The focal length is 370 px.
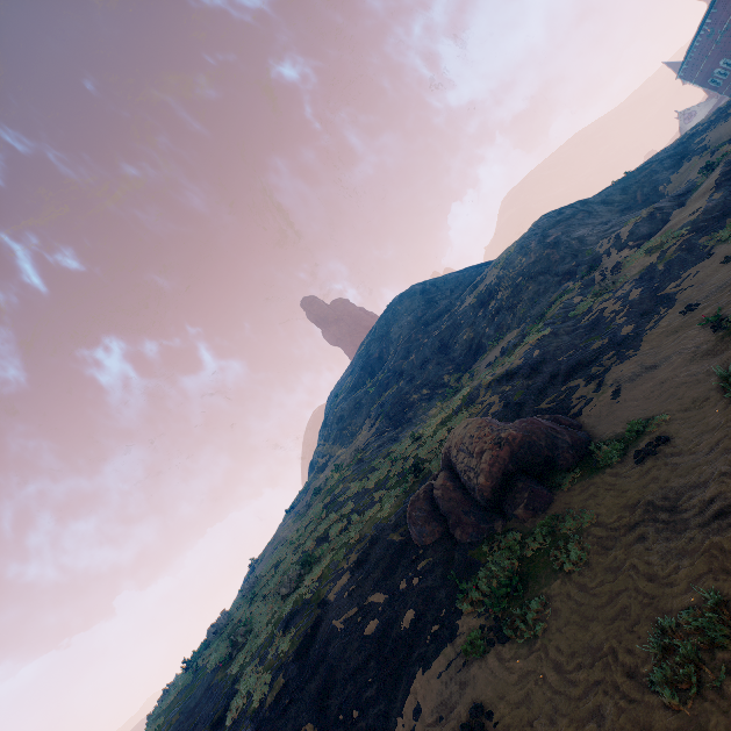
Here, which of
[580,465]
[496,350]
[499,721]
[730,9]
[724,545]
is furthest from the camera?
[730,9]

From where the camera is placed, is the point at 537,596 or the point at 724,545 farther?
the point at 537,596

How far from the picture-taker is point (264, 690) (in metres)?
10.4

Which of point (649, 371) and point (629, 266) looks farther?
point (629, 266)

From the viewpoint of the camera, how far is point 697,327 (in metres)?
10.3

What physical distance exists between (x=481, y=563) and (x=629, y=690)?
4860 mm

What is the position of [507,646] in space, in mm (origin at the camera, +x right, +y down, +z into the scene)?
(2612, 5148, 6814)

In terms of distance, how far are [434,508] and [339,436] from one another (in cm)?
2697

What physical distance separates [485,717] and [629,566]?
339cm

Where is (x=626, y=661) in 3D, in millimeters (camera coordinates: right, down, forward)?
(3364, 3798, 4765)

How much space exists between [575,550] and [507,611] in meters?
1.86

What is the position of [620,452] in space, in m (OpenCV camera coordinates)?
(5.85, 1.99, 8.51)

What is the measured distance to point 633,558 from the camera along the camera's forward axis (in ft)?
19.7

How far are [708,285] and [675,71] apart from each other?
105 meters

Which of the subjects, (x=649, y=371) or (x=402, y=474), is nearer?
(x=649, y=371)

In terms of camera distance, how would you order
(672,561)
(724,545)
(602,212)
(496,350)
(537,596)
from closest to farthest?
1. (724,545)
2. (672,561)
3. (537,596)
4. (496,350)
5. (602,212)

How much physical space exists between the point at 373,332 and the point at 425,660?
4869 centimetres

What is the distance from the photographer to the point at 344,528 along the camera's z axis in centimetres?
1638

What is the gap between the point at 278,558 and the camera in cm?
1959

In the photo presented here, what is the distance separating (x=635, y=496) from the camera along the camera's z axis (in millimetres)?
7134

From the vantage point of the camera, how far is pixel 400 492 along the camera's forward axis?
1512 centimetres

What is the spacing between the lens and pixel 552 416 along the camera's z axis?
443 inches

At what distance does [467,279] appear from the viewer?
43.7 metres
